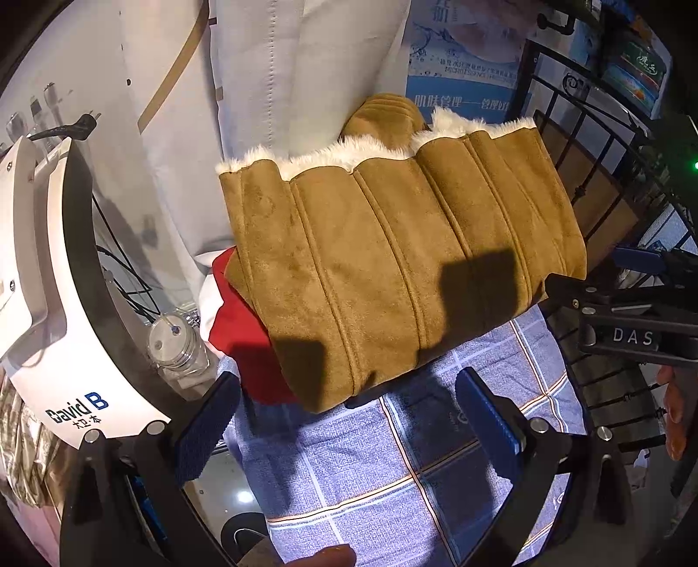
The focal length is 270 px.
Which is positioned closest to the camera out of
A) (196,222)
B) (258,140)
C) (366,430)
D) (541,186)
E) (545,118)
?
(258,140)

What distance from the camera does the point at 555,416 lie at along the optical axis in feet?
1.255

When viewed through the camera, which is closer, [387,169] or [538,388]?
[387,169]

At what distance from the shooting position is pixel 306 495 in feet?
1.053

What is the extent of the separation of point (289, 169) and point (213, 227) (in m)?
0.168

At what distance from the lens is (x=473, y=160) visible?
0.243 metres

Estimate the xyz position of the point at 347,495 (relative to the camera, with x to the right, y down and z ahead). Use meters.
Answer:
(-0.003, 0.312, 0.329)

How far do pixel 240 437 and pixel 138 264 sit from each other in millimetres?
591

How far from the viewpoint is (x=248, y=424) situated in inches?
14.64

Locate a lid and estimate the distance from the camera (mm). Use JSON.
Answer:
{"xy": [175, 349], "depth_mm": 382}

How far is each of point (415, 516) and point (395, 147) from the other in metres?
0.534

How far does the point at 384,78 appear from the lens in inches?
10.18

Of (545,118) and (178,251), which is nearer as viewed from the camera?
(178,251)

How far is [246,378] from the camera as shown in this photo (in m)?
0.282

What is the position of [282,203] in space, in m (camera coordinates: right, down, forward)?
(-0.055, -0.076, 0.210)

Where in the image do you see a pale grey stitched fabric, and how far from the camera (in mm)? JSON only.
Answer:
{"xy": [279, 70], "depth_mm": 158}

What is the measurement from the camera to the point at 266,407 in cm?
38.9

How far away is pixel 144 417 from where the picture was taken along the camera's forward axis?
302 mm

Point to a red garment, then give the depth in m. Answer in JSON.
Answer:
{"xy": [244, 340], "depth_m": 0.268}

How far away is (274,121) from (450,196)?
7.42 inches
